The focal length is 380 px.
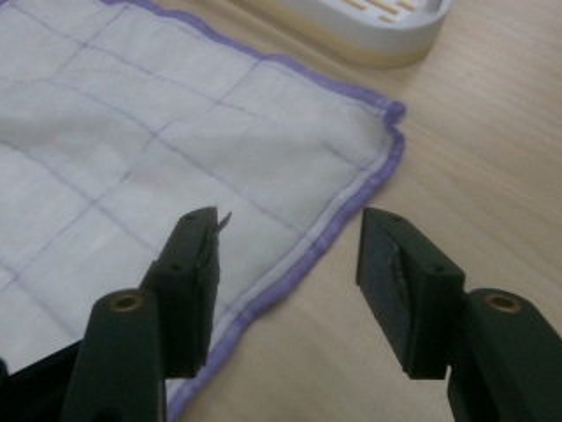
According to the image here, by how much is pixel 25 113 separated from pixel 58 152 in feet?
0.120

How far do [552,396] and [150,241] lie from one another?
147mm

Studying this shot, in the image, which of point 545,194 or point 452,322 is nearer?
point 452,322

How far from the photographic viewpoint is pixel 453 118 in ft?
0.657

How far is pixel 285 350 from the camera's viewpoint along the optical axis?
14.6cm

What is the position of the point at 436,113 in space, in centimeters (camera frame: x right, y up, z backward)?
(7.9, 5.0, -20.2)

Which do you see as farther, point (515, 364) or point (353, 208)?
point (353, 208)

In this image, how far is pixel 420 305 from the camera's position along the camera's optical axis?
2.89 inches

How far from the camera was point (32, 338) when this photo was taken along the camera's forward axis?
0.145m

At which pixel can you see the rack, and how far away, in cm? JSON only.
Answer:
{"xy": [374, 27], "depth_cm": 19.6}

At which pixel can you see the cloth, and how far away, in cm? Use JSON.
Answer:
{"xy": [57, 132], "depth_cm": 19.1}

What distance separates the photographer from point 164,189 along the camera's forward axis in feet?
0.581

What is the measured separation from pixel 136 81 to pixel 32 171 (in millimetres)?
73

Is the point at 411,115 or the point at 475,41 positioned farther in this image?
the point at 475,41

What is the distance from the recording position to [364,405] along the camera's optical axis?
0.138m

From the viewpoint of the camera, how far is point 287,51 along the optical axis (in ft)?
0.725

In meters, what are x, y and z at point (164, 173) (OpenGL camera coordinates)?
(-0.057, 0.018, -0.181)

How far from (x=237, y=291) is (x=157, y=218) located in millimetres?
50

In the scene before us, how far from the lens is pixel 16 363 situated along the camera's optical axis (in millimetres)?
140
